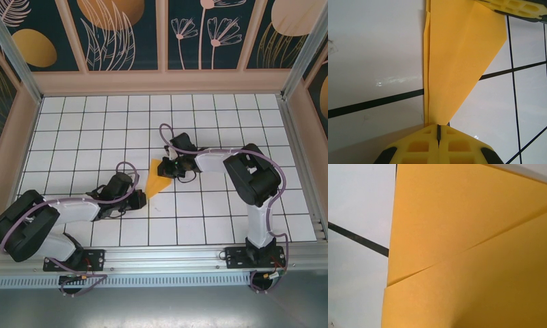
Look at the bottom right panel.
Ranking the spot at pixel [473, 181] and the spot at pixel [336, 203] by distance from the camera, which comes out farther? Use a full sentence.
Given the spot at pixel [473, 181] and the spot at pixel [336, 203], the farther one from the lens is the spot at pixel [336, 203].

For the spot at pixel [358, 253] and the spot at pixel [427, 213], which is farther from the camera? Use a full sentence.
Of the two, the spot at pixel [358, 253] and the spot at pixel [427, 213], the farther is the spot at pixel [358, 253].

What's the distance from my viewpoint to the paper near [438, 223]? Use a full sentence.
The depth of the paper near [438, 223] is 0.087 m.

If I'm looking through this camera, how far away is the spot at pixel [476, 262]? Use a full sentence.
The depth of the spot at pixel [476, 262] is 0.080 m.

